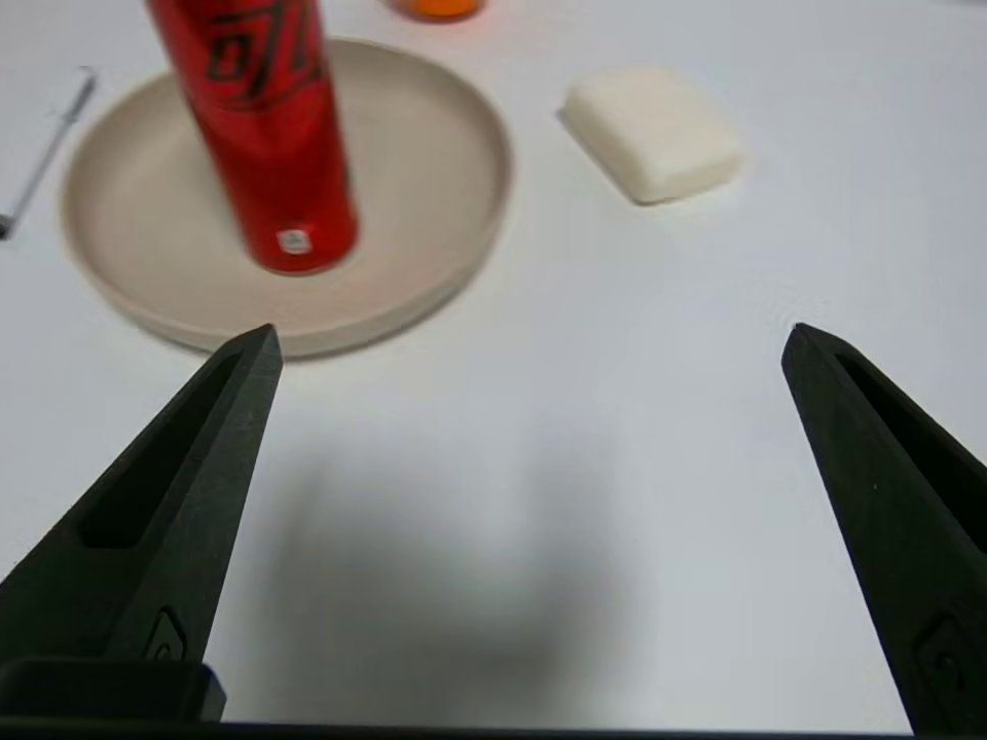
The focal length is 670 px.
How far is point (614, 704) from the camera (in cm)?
21.8
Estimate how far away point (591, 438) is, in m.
0.27
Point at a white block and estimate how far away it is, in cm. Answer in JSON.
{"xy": [647, 124], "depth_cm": 35.2}
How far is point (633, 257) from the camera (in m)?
0.33
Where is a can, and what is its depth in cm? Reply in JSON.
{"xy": [245, 44], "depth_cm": 21.8}
